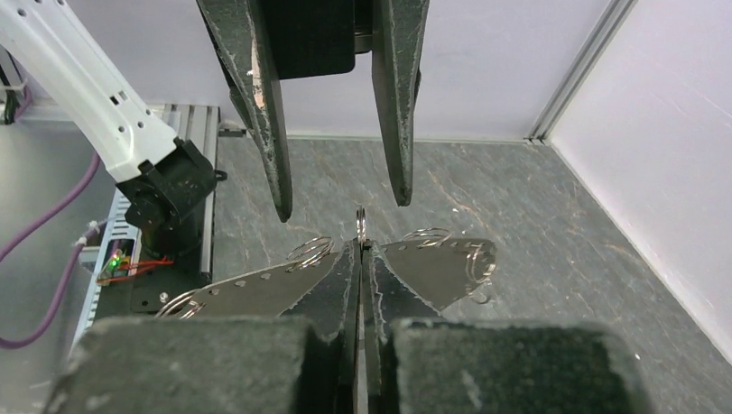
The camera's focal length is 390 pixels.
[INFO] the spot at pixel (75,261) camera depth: 453 mm
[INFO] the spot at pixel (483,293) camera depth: 553 mm
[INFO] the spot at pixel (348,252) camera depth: 129 mm
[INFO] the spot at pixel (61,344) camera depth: 395 mm
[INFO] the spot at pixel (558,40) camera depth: 760 mm
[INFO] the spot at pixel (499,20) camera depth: 703 mm
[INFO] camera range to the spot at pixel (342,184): 647 mm
